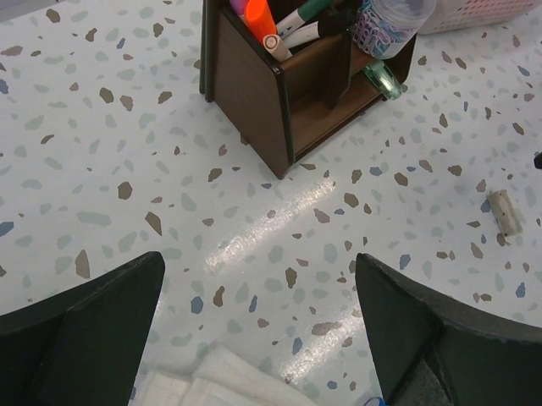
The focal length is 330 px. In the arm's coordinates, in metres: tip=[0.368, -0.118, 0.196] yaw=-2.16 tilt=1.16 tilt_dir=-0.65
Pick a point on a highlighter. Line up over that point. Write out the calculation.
Highlighter: at (258, 17)
Going straight down, the gripper lands at: (239, 288)
Gap right in the picture ≈ 0.002 m
Gap up in the picture ≈ 0.183 m
Picture right, in the arm's axes = (cos(yaw), sin(yaw)) = (cos(-2.16), sin(-2.16)) = (-0.556, -0.831)
Picture up, in the arm's axes = (-sin(yaw), cos(yaw)) = (0.831, -0.556)
Move = gap right × picture right + gap up × picture up = 0.002 × (-0.556, -0.831) + 0.183 × (0.831, -0.556) = (0.151, -0.103) m
New position = tip + move = (0.368, -0.118) + (0.151, -0.103) = (0.519, -0.221) m
Length of the move = √(0.151² + (-0.103)²) = 0.183 m
Already lined up (within 0.02 m)? 0.183 ≥ 0.02, so no
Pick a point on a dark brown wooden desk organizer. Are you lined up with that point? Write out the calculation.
Dark brown wooden desk organizer: at (286, 106)
Going straight down, the gripper lands at: (239, 288)
Gap right in the picture ≈ 0.028 m
Gap up in the picture ≈ 0.134 m
Picture right, in the arm's axes = (cos(yaw), sin(yaw)) = (cos(-2.16), sin(-2.16)) = (-0.556, -0.831)
Picture up, in the arm's axes = (-sin(yaw), cos(yaw)) = (0.831, -0.556)
Move = gap right × picture right + gap up × picture up = 0.028 × (-0.556, -0.831) + 0.134 × (0.831, -0.556) = (0.096, -0.098) m
New position = tip + move = (0.368, -0.118) + (0.096, -0.098) = (0.464, -0.216) m
Length of the move = √(0.096² + (-0.098)²) = 0.137 m
Lined up (within 0.02 m)? 0.137 ≥ 0.02, so no
